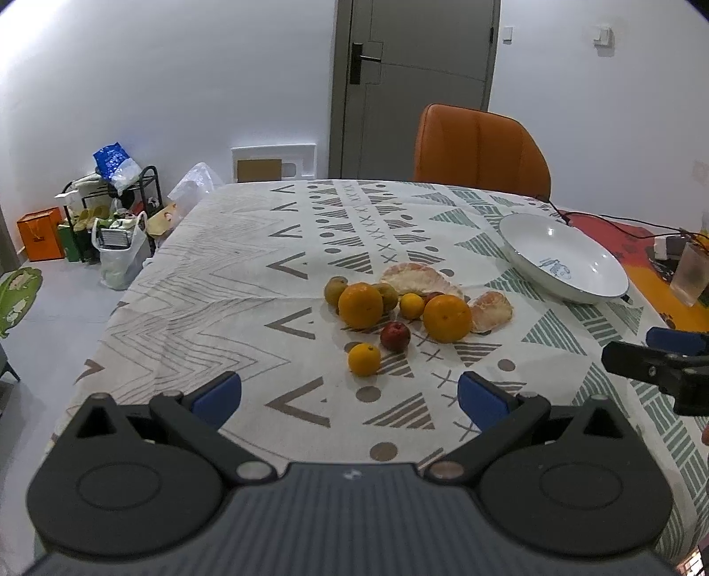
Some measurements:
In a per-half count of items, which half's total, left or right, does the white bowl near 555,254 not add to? left
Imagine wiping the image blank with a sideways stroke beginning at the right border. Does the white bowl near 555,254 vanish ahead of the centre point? yes
